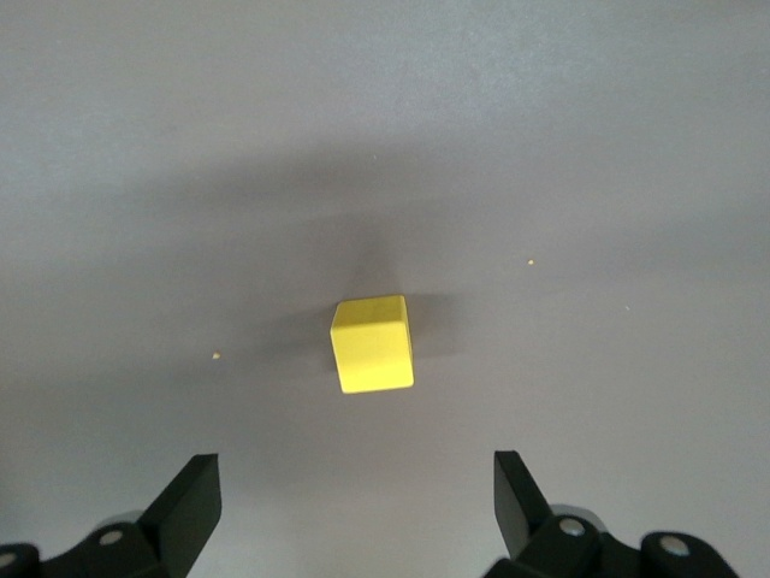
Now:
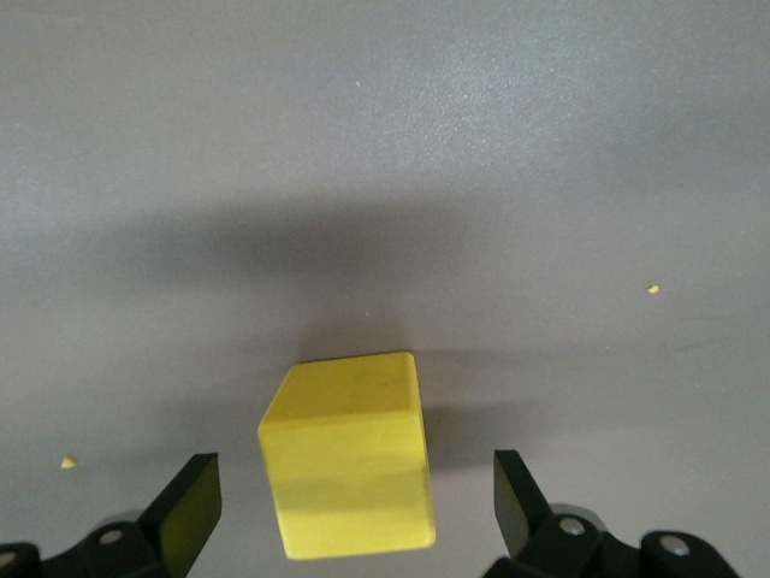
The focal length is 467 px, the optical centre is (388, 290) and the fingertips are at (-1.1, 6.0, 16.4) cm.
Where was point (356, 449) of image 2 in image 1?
[376, 339]
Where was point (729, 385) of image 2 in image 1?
[573, 313]
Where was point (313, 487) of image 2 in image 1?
[356, 357]
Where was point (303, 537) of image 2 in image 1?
[351, 382]
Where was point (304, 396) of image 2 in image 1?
[349, 316]
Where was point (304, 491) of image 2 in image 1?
[352, 359]
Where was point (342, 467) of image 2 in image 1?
[369, 348]
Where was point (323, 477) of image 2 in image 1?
[360, 352]
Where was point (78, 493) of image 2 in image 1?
[225, 378]
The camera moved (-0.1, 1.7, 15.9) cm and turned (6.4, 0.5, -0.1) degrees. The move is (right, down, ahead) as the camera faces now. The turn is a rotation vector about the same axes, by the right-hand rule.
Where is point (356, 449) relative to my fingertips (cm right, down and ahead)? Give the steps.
Same point in image 1: (376, 339)
Lens distortion: small
Without the rotation = (376, 339) rotated by (-6.4, -0.5, 0.1) degrees = (372, 393)
Disparity in y = 393 − 449 = -56 px
Pixels from centre = 393 − 290 = 103 px
Depth = (focal length × move down − pixels from centre × move ahead) / disparity = (467 × 1.7 − 103 × 15.9) / (-56) = (793.9 − 1637.7) / (-56) = -843.8 / (-56) = 15.1 cm
Right of the camera = (x − centre x) × depth / focal length = (356 − 388) × 15.1 / 467 = -1.0 cm
Down from the camera = (y − centre y) × depth / focal length = (449 − 290) × 15.1 / 467 = 5.1 cm
Offset = (right, down, depth) − fingertips = (-1.0, 5.1, 15.1) − (-1.1, 6.0, 16.4) = (0.1, -0.9, -1.3) cm
Is that point where the fingertips would close? yes
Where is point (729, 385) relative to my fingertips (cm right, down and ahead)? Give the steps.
Same point in image 1: (573, 313)
Lens distortion: small
Without the rotation = (573, 313) rotated by (-6.4, -0.5, 0.1) degrees = (570, 366)
Disparity in x = 570 − 729 = -159 px
Pixels from centre = 570 − 388 = 182 px
Depth = (focal length × move right − pixels from centre × move ahead) / disparity = (467 × (-0.1) − 182 × 15.9) / (-159) = (-46.7 − 2893.8) / (-159) = -2940.5 / (-159) = 18.5 cm
Right of the camera ≈ 13.7 cm
Down from the camera ≈ 3.8 cm
Offset = (right, down, depth) − fingertips = (13.7, 3.8, 18.5) − (-1.1, 6.0, 16.4) = (14.8, -2.2, 2.1) cm
Is that point where the fingertips would close? no
